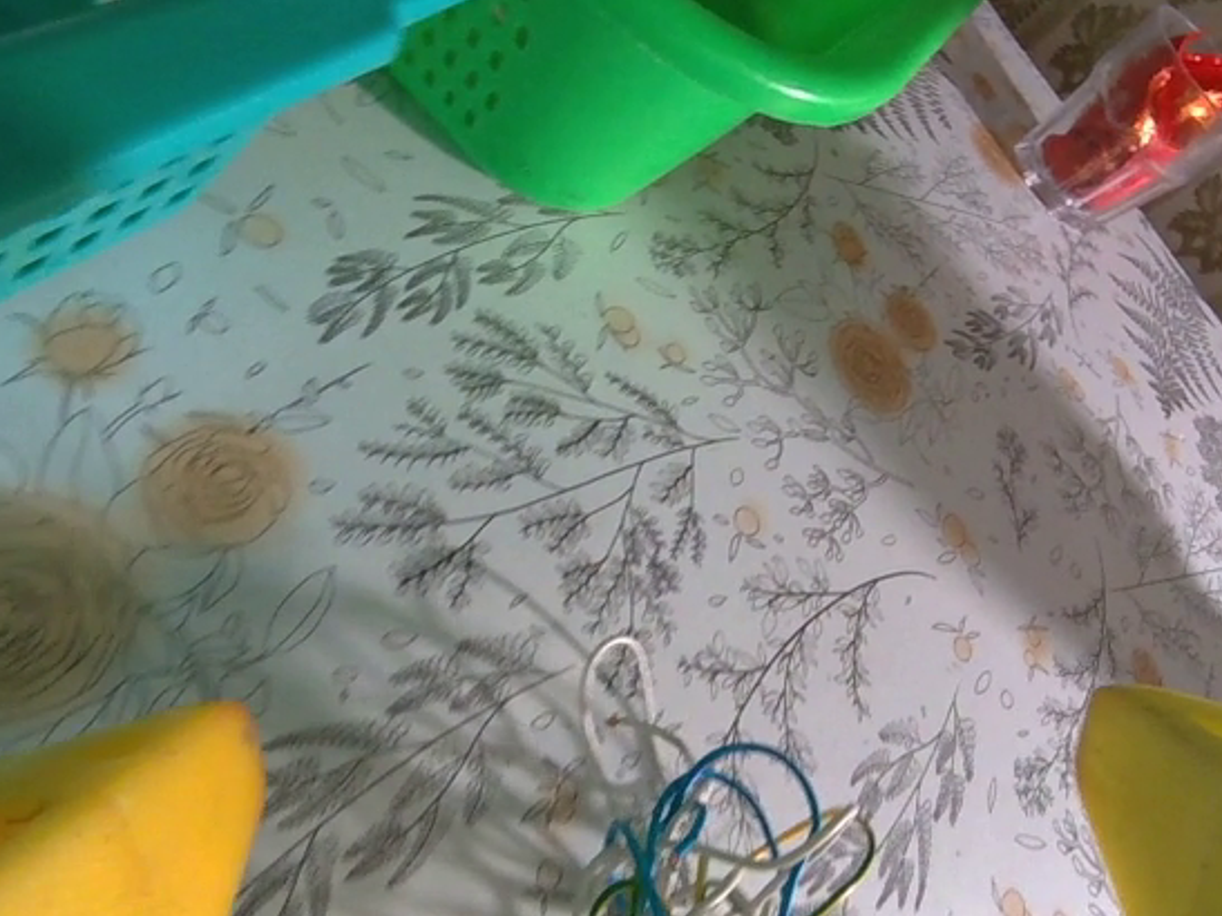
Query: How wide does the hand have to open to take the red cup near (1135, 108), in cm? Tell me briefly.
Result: It measures about 7.2 centimetres.
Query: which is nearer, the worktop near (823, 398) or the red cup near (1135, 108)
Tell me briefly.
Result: The worktop is in front.
